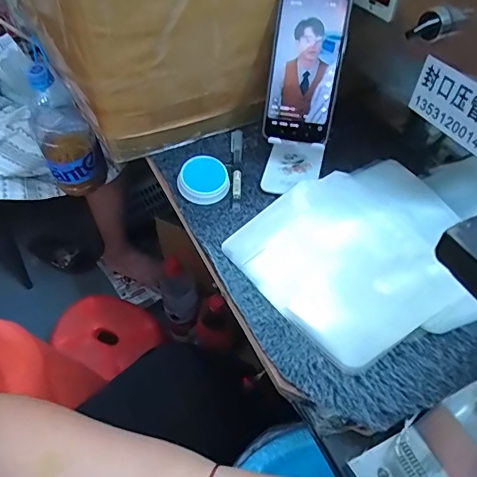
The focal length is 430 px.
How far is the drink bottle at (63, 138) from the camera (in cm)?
73.3
